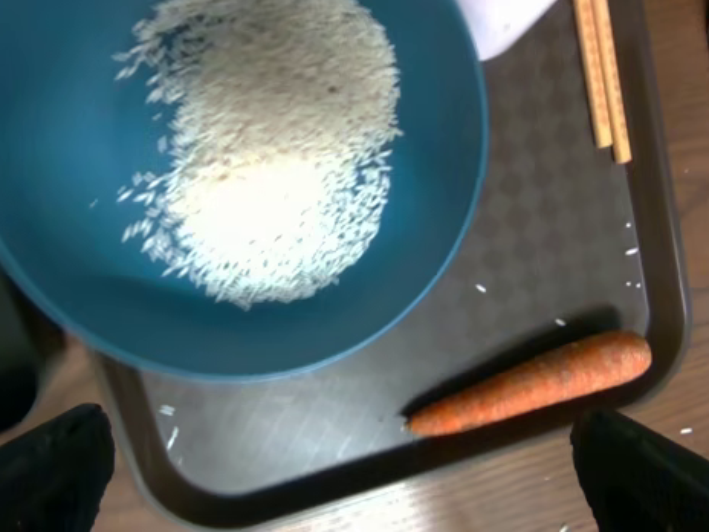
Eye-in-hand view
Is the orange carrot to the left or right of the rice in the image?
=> Right.
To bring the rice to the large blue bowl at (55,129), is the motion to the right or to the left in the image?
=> Left.
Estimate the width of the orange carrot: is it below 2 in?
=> Yes.
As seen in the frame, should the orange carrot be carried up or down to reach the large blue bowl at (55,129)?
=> Up.
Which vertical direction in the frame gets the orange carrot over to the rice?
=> Up.
